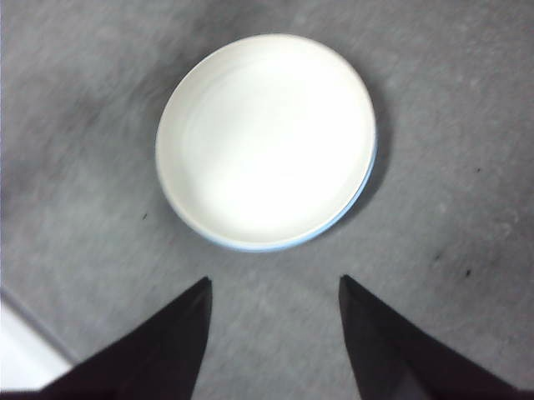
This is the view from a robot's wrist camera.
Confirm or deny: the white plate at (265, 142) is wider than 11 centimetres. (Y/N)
Y
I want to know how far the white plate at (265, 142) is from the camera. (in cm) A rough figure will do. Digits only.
37
